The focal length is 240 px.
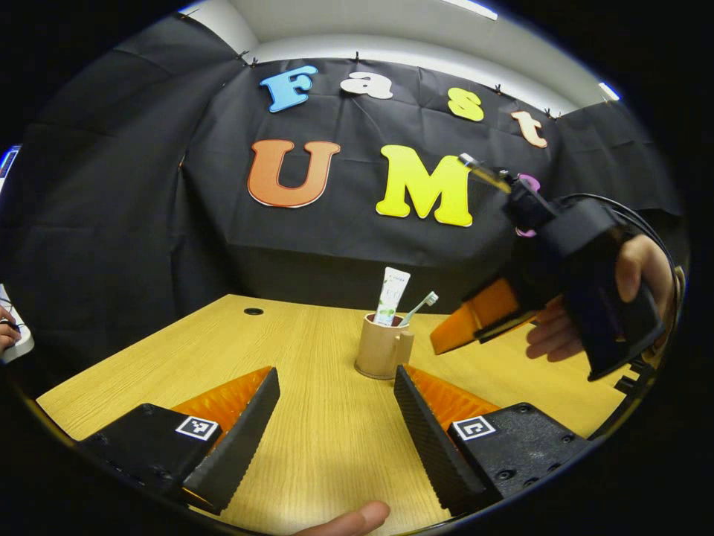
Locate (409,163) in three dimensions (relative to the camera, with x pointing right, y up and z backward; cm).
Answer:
(18.9, 41.5, -74.7)

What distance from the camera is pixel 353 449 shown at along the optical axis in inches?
7.05

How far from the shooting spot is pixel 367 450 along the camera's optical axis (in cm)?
17.8

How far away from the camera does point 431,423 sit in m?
0.081

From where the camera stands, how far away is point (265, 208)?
67.7cm

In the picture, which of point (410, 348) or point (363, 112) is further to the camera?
point (363, 112)

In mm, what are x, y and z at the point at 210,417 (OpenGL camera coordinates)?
(-66, -79, -73)

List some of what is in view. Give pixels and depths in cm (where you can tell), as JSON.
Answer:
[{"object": "tan cup", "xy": [381, 350], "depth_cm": 33.7}, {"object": "toothbrush", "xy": [433, 297]}, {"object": "white toothpaste tube", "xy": [391, 296], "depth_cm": 36.0}, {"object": "wooden desk", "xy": [314, 447], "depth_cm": 17.5}]

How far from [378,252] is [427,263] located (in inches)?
6.88

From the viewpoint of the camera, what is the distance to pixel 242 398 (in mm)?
96

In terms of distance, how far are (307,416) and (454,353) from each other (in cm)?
35.2

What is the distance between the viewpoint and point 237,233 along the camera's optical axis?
2.168ft

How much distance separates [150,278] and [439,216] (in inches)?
38.04

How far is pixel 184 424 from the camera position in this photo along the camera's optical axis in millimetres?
55

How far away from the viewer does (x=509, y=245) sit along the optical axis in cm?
77.3

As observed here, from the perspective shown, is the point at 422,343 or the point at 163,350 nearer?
the point at 163,350

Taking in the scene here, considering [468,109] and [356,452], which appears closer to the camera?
[356,452]

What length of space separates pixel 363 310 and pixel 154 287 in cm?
68.3
